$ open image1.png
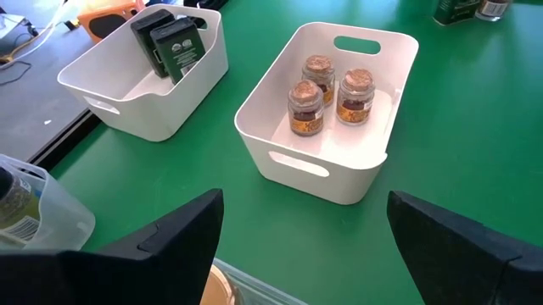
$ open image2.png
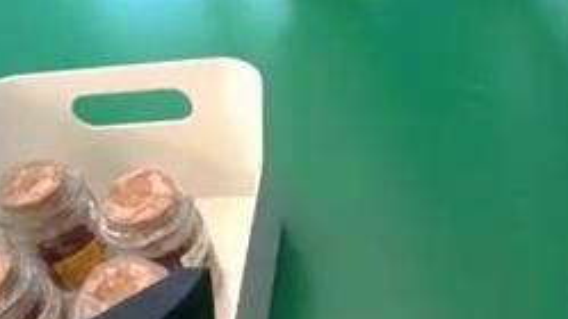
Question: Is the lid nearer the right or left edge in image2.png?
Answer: Left.

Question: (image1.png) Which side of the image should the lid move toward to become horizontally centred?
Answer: Left.

